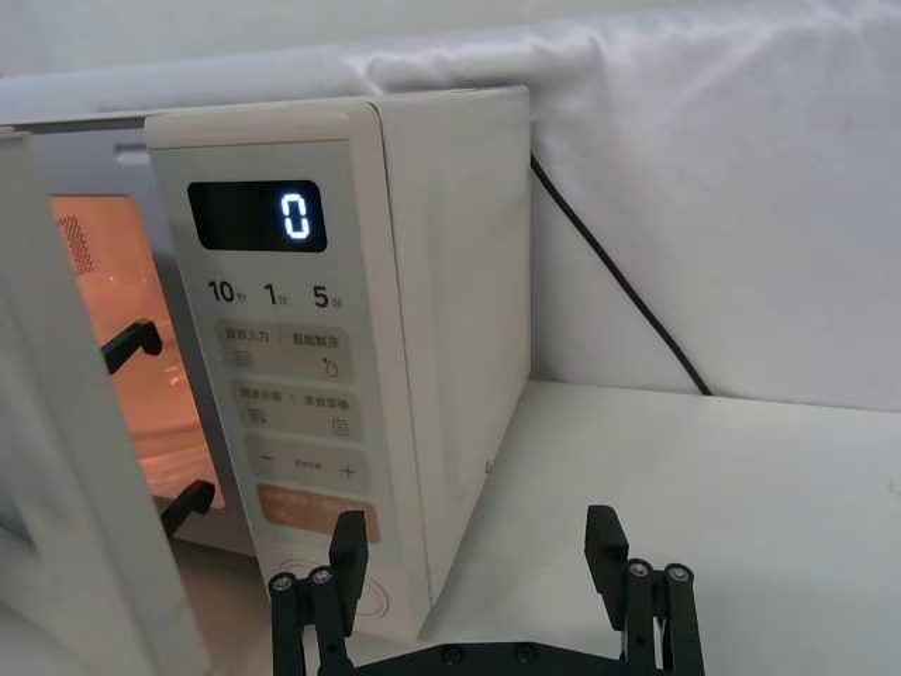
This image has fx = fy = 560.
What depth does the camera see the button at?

26 cm

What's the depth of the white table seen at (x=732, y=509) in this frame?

36 cm

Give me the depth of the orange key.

24 cm

